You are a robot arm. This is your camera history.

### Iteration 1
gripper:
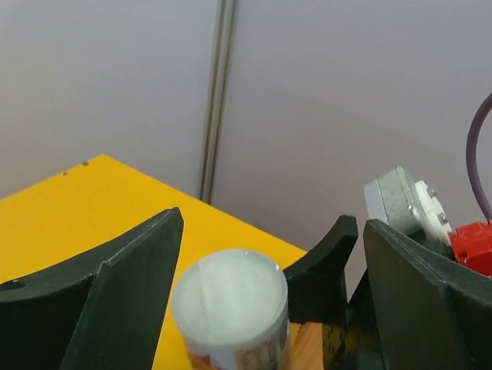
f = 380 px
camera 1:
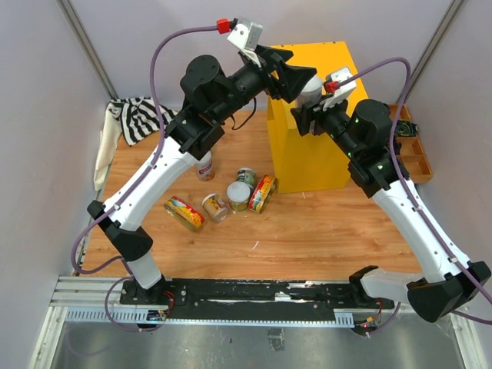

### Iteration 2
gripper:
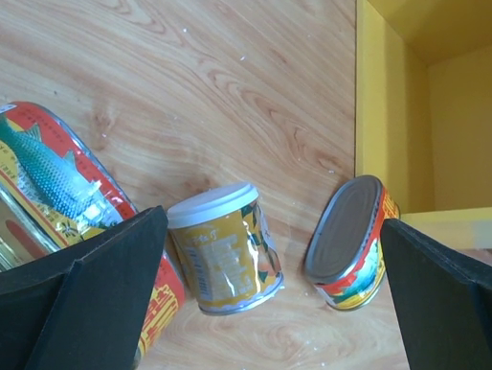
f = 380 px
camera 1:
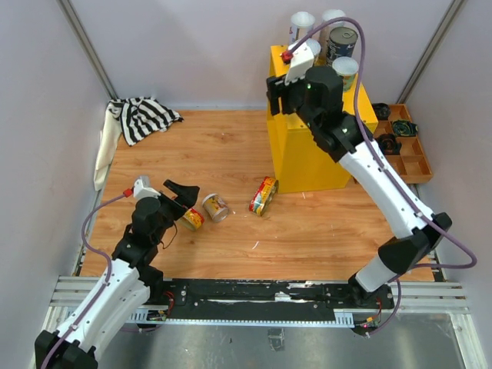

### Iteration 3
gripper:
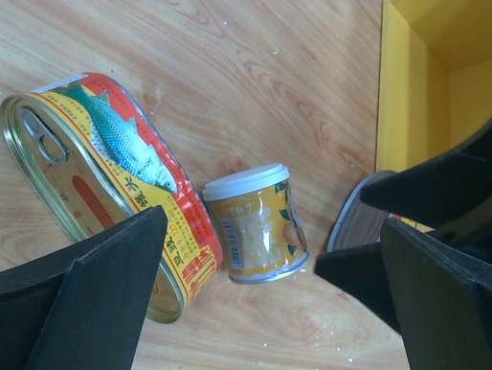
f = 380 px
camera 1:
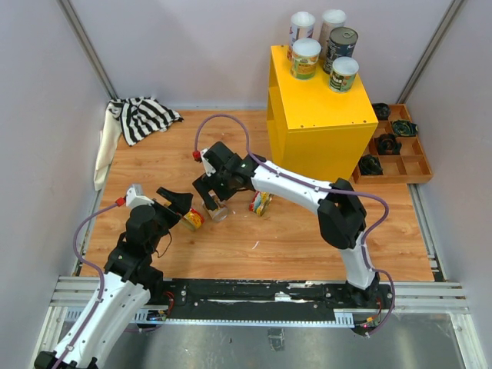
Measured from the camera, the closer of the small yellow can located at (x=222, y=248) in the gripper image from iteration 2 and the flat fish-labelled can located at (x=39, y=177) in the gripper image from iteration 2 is the flat fish-labelled can.
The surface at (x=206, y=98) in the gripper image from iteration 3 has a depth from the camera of 312 millimeters.
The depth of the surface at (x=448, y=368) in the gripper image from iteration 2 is 90 millimeters.
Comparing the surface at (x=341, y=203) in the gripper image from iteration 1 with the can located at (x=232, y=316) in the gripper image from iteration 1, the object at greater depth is the surface at (x=341, y=203) in the gripper image from iteration 1.
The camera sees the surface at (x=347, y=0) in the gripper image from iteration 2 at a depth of 515 millimeters.
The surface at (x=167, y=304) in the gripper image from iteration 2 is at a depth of 203 millimeters.
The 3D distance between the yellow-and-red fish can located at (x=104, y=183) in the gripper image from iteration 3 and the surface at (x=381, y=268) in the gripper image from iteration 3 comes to 142 millimeters.
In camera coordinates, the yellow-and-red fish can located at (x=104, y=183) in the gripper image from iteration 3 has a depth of 182 millimeters.
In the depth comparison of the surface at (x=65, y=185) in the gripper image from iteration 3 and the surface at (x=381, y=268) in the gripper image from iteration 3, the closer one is the surface at (x=381, y=268) in the gripper image from iteration 3.
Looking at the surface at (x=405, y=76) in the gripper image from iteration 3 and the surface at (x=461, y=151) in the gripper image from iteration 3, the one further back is the surface at (x=405, y=76) in the gripper image from iteration 3.
